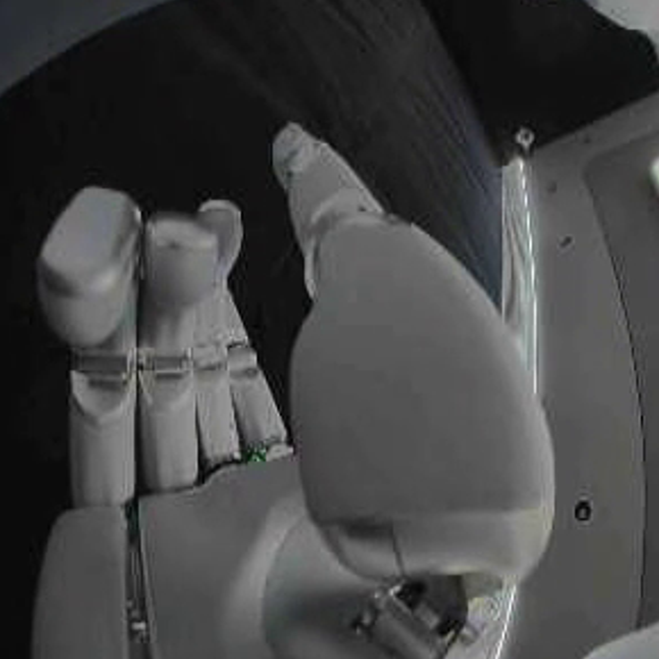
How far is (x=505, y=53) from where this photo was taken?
185.8cm

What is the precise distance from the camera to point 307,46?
88.8 centimetres

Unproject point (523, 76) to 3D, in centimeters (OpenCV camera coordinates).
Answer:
(171.2, -162.4, 193.5)

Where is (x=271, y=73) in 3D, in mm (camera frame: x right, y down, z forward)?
(-164, -618, 775)

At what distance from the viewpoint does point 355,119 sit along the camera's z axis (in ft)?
3.404

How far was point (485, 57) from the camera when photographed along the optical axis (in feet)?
6.350

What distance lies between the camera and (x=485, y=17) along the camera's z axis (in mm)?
1712

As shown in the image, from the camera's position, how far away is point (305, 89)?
87.1 centimetres

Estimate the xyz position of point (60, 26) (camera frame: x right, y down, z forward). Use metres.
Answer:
(-0.232, -0.207, 0.140)

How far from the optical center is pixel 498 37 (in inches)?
70.38

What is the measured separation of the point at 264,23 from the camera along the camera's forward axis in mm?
760

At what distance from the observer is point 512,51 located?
182.8cm
